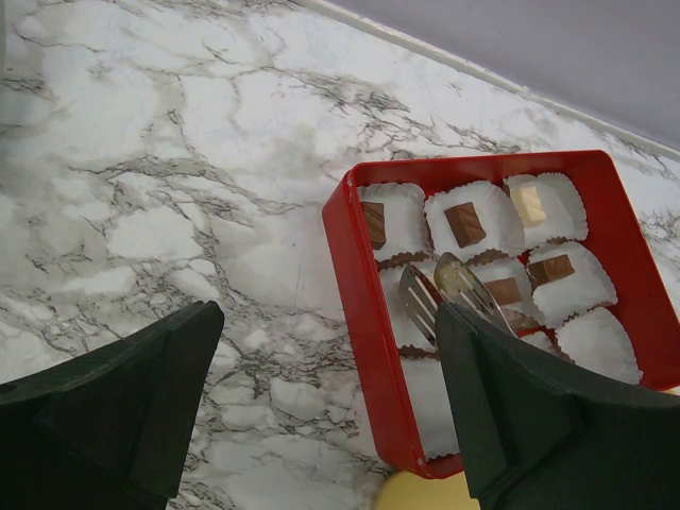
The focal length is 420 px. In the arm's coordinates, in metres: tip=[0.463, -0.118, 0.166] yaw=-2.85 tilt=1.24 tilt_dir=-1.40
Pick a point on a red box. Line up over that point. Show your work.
Red box: pixel (645, 312)
Spot straight below the gripper: (262, 359)
Gap right in the image: about 0.308 m
Gap up in the image: about 0.041 m
Image right, in the arm's axes = (cos(yaw), sin(yaw)) = (cos(-2.85), sin(-2.85)) = (-0.958, -0.287)
Image up, in the arm's axes = (-sin(yaw), cos(yaw)) = (0.287, -0.958)
Move = gap right * image right + gap up * image up = 0.308 * (-0.958, -0.287) + 0.041 * (0.287, -0.958) = (-0.283, -0.128) m
Goal = tip + move = (0.463, -0.118) + (-0.283, -0.128) = (0.180, -0.246) m
Distance to move = sqrt((-0.283)^2 + (-0.128)^2) = 0.311 m
Lined up before moving (within 0.02 m)? 0.311 >= 0.02, so no
